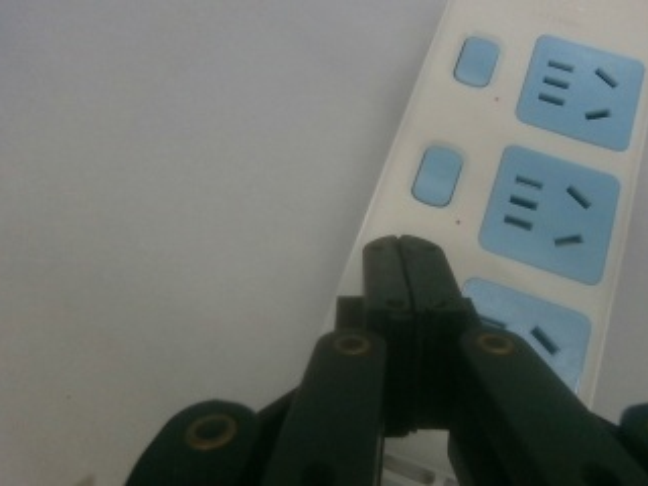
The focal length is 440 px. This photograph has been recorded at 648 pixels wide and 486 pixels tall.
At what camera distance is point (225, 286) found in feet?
0.49

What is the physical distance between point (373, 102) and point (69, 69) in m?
0.12

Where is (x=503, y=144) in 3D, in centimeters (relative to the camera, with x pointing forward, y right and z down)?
(12.6, 5.3, -2.9)

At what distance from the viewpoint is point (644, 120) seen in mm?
124

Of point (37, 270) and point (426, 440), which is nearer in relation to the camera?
point (426, 440)

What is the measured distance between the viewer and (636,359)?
134 millimetres

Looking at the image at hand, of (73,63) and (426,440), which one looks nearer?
(426,440)

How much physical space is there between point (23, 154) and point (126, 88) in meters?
0.04

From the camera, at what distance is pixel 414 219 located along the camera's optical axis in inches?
4.79

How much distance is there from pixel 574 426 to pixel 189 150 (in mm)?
151

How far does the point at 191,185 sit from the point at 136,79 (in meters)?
0.05

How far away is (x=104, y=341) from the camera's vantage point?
149 mm

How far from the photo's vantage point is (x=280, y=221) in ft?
0.51

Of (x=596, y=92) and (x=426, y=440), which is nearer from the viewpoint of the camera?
(x=426, y=440)

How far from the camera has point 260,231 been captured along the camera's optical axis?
0.509 feet

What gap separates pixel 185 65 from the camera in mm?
177

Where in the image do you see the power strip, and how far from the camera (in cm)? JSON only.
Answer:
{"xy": [541, 193], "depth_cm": 12.0}

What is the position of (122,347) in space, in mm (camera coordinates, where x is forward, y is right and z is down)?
(148, -65, 34)
